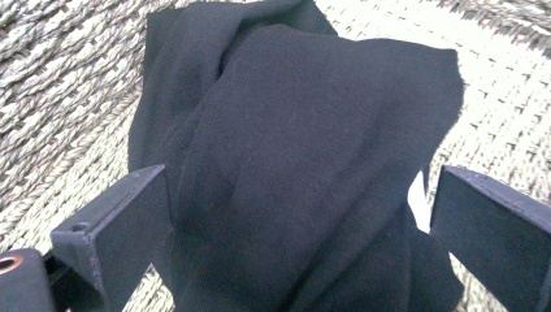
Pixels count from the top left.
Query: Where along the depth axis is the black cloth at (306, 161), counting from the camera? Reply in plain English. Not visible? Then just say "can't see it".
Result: Its depth is about 9.6 cm.
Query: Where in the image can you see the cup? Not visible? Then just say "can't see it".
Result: can't see it
